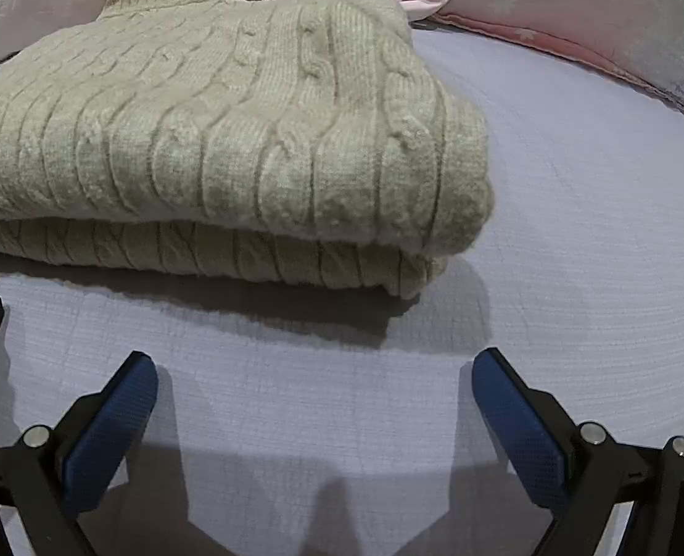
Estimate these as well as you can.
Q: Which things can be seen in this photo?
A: There is a folded cream cable-knit garment, a pale lavender sheet, pinkish cushions or pillows at the top edge, and two black gripper fingers with blue pads.
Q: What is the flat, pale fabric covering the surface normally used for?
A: It looks like a sheet, which is normally used to cover a bed or mattress.
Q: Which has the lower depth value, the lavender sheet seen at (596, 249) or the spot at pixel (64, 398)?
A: The spot at pixel (64, 398)
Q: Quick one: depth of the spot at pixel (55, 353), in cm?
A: 10.1 centimetres
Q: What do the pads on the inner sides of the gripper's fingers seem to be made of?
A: They seem to be made of a textured blue rubber-like material.
